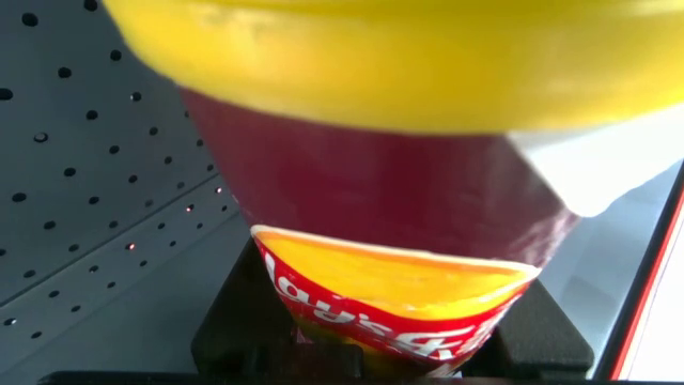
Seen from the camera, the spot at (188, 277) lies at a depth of 28.7 centimetres.
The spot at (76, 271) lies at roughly 22.8 centimetres from the camera.
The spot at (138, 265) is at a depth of 26.5 centimetres.
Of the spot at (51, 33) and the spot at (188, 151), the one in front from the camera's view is the spot at (51, 33).
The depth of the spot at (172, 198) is 25.7 centimetres.
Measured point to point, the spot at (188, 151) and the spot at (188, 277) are 10.9 centimetres apart.
